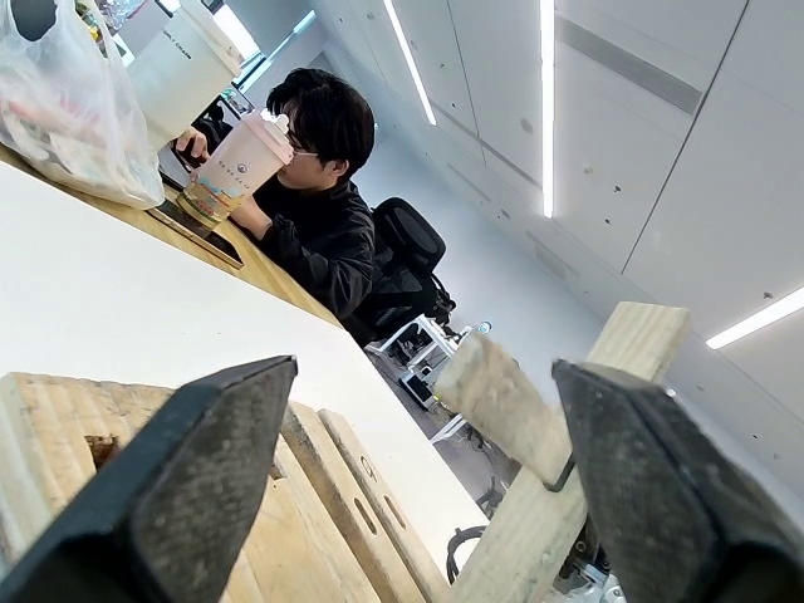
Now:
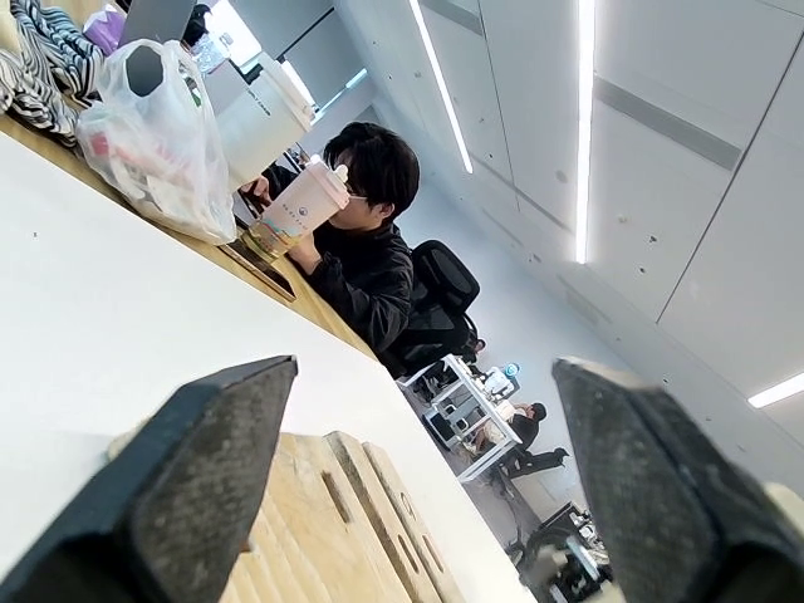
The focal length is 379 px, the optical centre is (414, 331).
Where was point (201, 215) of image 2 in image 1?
[118, 175]
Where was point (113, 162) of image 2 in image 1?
[7, 119]
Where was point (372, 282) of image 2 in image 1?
[330, 245]
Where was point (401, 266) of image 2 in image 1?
[361, 227]
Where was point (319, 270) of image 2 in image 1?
[270, 235]
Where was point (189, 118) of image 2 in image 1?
[91, 64]
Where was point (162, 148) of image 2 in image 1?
[65, 101]
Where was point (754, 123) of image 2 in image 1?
[714, 64]
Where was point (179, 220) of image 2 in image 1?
[92, 182]
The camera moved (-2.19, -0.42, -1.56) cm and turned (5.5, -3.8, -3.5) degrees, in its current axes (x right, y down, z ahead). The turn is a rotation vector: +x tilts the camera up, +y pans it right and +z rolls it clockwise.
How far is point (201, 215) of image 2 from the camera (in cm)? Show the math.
Match in image 1: (118, 175)
Lens distortion: small
Corrected for the turn = (118, 175) rotated by (-5.5, 3.8, 3.5) degrees = (174, 207)
Shift in x = 174 - 201 = -27 px
Pixels from centre = 174 - 414 = -240 px
Depth = (focal length * move right - pixels from centre * move ahead) / shift = (379 * (-2.19) - (-240) * (-1.56)) / (-27) = (-830.01 - 374.4) / (-27) = -1204.41 / (-27) = 44.6 cm
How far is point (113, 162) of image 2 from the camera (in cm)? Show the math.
Match in image 1: (7, 119)
Lens distortion: too large to triangulate
Depth by eye ≈ 36.0 cm
